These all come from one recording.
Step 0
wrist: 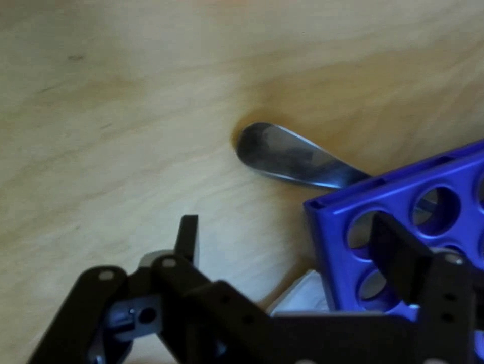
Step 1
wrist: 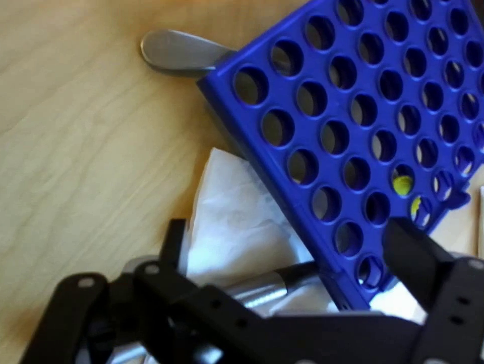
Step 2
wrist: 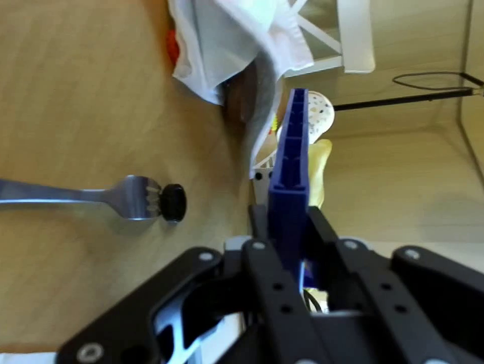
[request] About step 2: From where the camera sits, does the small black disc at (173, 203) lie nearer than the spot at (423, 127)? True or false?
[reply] True.
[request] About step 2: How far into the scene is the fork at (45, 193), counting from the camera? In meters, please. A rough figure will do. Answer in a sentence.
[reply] It's about 0.17 m away.
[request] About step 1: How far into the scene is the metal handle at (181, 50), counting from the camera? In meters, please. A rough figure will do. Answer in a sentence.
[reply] It's about 0.24 m away.
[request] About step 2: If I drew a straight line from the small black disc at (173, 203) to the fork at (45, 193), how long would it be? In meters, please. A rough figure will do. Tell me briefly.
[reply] approx 0.12 m
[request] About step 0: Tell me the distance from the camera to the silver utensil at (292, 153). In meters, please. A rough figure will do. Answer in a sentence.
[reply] The depth is 0.19 m.
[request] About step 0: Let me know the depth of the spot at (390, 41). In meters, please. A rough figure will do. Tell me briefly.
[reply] Approximately 0.19 m.
